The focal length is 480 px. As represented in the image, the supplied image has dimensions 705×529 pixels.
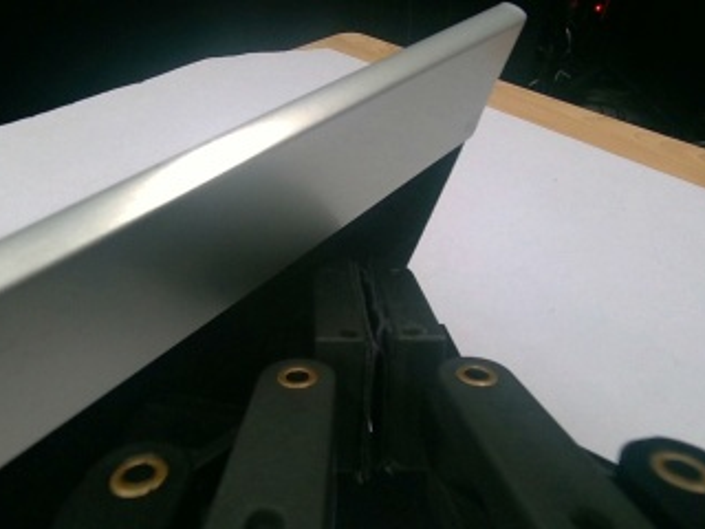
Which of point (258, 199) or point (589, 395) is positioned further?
point (589, 395)

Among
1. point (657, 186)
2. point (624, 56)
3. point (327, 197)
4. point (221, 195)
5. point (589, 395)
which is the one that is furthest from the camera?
point (624, 56)

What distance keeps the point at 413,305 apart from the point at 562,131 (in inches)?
14.17

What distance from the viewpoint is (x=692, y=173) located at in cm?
35.6

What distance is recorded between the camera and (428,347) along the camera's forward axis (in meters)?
0.078

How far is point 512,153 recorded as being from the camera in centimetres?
34.6

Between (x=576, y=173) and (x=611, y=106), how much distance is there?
1.454 m

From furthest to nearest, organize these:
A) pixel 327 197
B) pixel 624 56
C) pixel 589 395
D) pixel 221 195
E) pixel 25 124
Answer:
pixel 624 56 > pixel 25 124 > pixel 589 395 > pixel 327 197 > pixel 221 195

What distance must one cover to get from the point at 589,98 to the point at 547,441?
179.1 cm

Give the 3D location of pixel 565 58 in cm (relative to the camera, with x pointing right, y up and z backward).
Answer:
(67.6, 65.9, -157.2)

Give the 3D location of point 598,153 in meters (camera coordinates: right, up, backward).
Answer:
(0.171, 0.078, -0.346)

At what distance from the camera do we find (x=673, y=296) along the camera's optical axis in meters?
0.250

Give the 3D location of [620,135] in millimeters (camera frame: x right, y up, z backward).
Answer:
(212, 103, -395)

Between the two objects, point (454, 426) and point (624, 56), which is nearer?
point (454, 426)

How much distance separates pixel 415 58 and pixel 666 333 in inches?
8.32

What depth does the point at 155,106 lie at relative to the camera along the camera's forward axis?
15.44 inches

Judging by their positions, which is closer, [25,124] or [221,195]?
[221,195]

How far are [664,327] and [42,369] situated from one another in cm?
25.8

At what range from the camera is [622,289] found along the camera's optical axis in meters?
0.253

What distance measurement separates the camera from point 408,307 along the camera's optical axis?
0.287 feet

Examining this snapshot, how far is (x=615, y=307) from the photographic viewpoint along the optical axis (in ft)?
0.801

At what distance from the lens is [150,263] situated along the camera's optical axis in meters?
0.063

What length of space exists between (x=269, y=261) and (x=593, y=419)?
0.174 m
